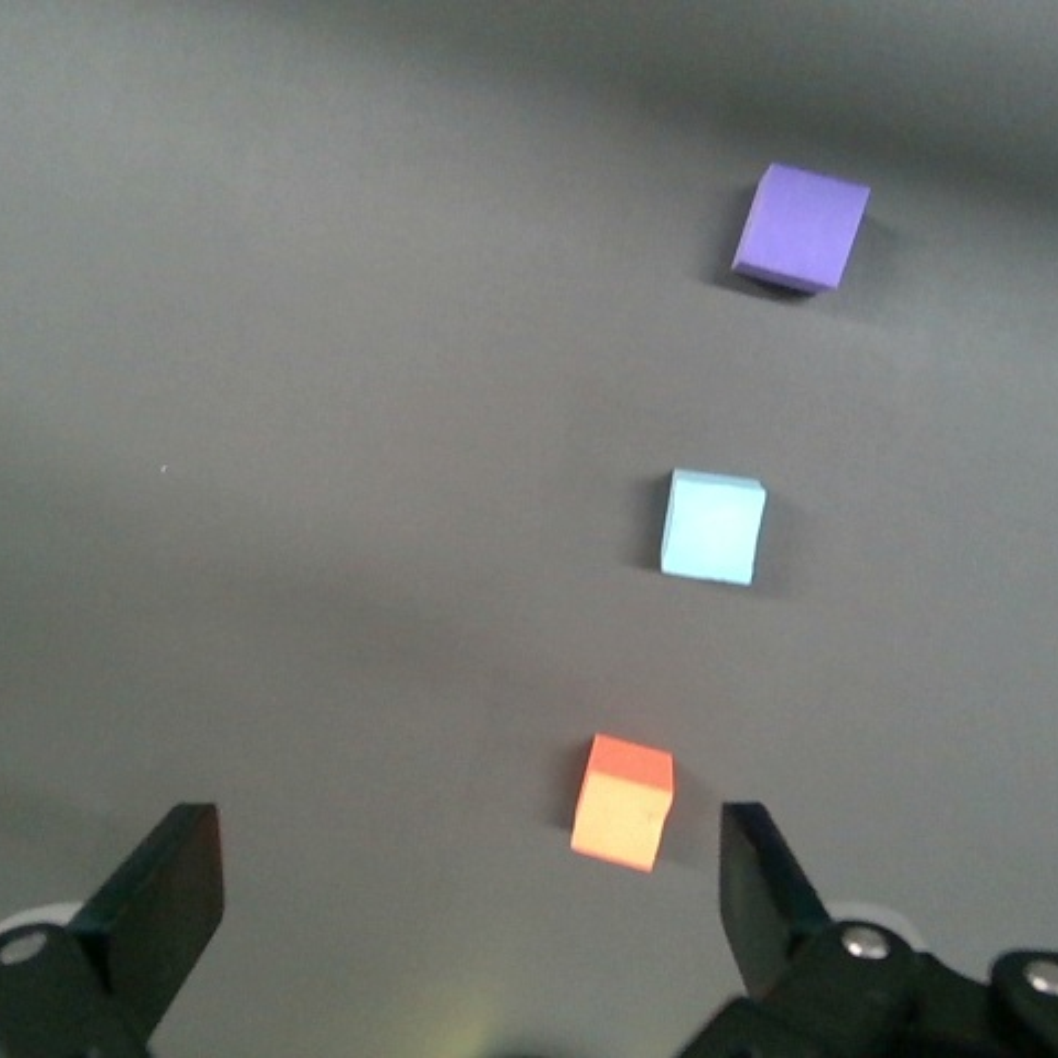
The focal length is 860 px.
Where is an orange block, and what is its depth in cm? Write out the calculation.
Location: (627, 803)
Edge pixels: (607, 860), (639, 745)
Apparent size = sqrt((639 - 607)**2 + (860 - 745)**2) = 119 px
Physical size ~ 8.6 cm
Distance = focal length * physical size / apparent size = 860 * 8.6 / 119 = 62.2 cm
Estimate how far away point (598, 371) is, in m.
0.611
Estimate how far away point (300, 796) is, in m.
0.706
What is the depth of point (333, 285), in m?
0.627
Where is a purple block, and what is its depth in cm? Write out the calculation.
Location: (799, 228)
Edge pixels: (782, 287), (817, 176)
Apparent size = sqrt((817 - 782)**2 + (287 - 176)**2) = 116 px
Physical size ~ 6.8 cm
Distance = focal length * physical size / apparent size = 860 * 6.8 / 116 = 50.4 cm
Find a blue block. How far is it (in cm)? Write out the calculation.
Location: (710, 525)
Edge pixels: (704, 581), (720, 474)
Apparent size = sqrt((720 - 704)**2 + (581 - 474)**2) = 108 px
Physical size ~ 7.3 cm
Distance = focal length * physical size / apparent size = 860 * 7.3 / 108 = 58.1 cm
